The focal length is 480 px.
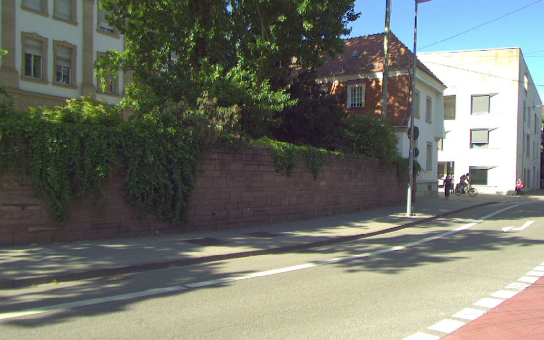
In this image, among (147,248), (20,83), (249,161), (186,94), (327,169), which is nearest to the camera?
(147,248)

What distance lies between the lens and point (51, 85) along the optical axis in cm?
3230

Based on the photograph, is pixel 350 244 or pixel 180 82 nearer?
pixel 350 244

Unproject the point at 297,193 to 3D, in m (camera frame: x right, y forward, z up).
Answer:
(0.85, 16.61, -0.79)

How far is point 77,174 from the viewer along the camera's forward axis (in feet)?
34.1

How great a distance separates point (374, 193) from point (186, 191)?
42.1 feet

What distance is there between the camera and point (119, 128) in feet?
36.5

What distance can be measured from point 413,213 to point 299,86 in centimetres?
726

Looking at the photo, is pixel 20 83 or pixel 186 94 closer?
pixel 186 94

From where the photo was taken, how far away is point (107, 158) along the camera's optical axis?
35.3 ft

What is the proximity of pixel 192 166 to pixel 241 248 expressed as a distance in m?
2.85

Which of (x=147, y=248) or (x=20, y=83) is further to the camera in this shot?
(x=20, y=83)

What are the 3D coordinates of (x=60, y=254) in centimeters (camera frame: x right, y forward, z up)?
(-399, 894, -153)

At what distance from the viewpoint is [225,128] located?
1341 centimetres

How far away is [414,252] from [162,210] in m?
5.99

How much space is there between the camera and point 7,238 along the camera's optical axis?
9696mm

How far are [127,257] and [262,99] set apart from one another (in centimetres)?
952

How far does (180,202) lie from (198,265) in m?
3.40

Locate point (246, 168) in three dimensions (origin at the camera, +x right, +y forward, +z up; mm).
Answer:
(-771, 14321, 49)

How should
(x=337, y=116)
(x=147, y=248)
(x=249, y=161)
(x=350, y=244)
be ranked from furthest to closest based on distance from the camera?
(x=337, y=116)
(x=249, y=161)
(x=350, y=244)
(x=147, y=248)

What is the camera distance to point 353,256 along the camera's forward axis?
33.5 ft

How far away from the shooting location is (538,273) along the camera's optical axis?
822 cm

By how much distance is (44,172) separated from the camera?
32.8 feet
